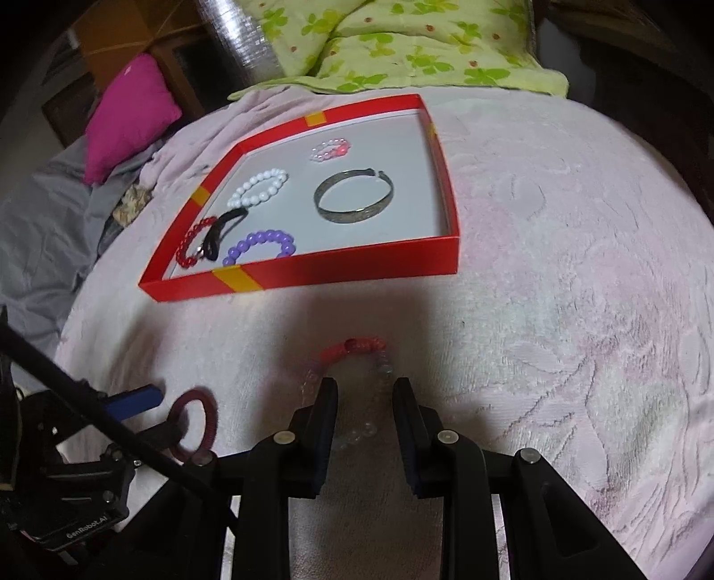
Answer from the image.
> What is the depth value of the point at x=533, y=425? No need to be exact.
Estimated at 0.10 meters.
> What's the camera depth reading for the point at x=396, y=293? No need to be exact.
Looks like 0.15 meters.
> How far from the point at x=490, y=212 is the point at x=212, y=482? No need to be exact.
I get 0.21 meters.
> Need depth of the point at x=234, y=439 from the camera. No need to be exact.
Close to 0.13 meters.
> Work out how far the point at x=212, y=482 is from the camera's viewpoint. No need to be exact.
It's 0.06 meters away.
